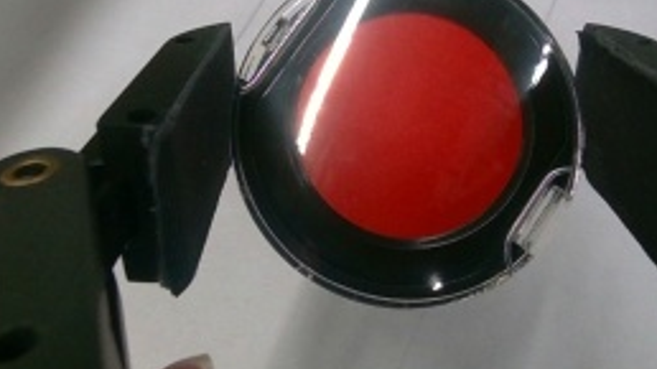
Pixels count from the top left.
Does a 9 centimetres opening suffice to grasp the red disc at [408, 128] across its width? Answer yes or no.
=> Yes
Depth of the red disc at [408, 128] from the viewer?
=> 9.1 centimetres
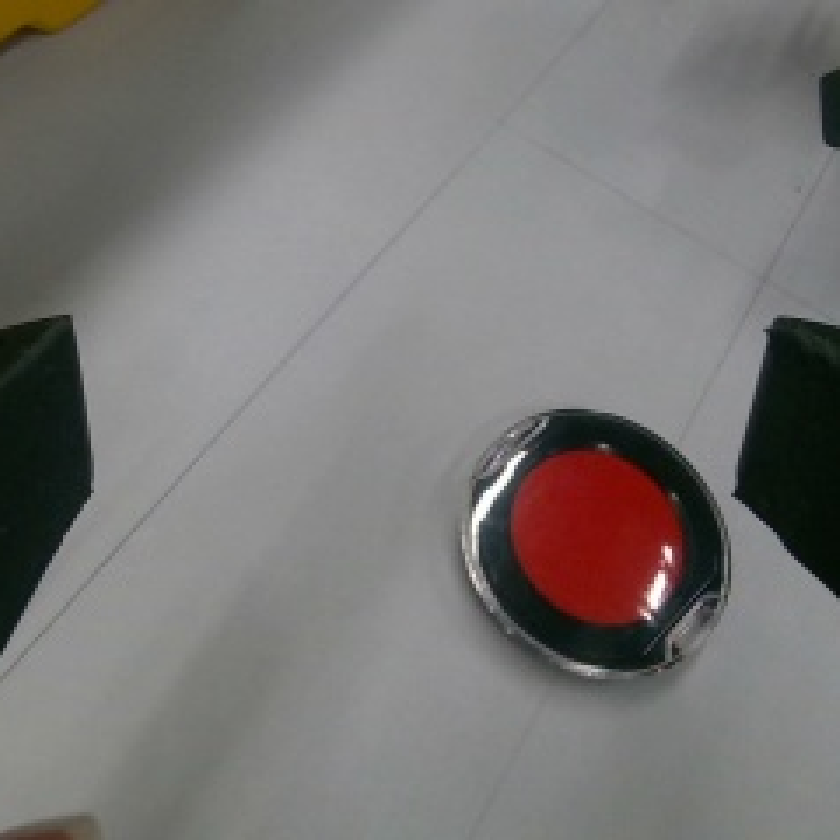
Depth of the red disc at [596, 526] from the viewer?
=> 17.2 centimetres
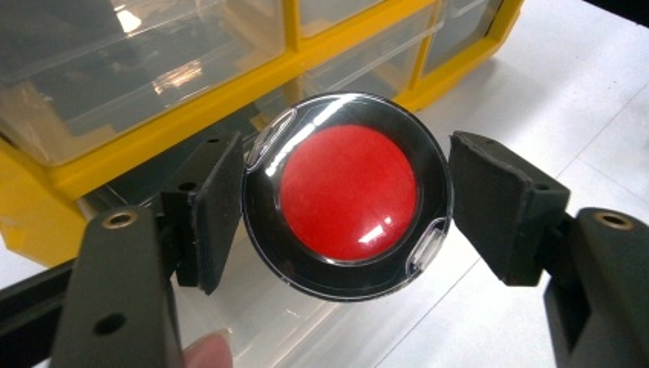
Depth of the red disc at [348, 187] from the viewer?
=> 9.2 centimetres
